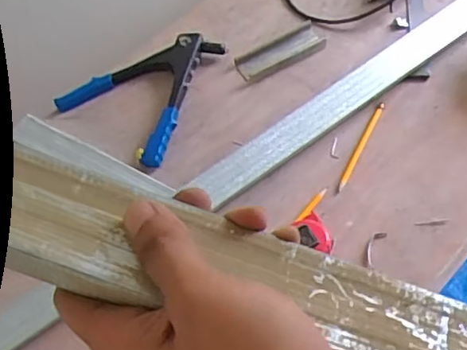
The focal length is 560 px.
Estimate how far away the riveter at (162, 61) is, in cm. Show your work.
Edge pixels: (216, 42), (144, 168)
Actual size across the line of sight: about 22.8 cm
Apparent size = sqrt((216 - 144)^2 + (168 - 42)^2) = 145 px
Distance from the camera = focal length * actual size / apparent size = 560 * 22.8 / 145 = 88.1 cm
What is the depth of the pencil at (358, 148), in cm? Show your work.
Edge pixels: (382, 102), (336, 193)
Actual size across the line of sight: about 14.8 cm
Apparent size = sqrt((382 - 336)^2 + (193 - 102)^2) = 102 px
Distance from the camera = focal length * actual size / apparent size = 560 * 14.8 / 102 = 81.3 cm
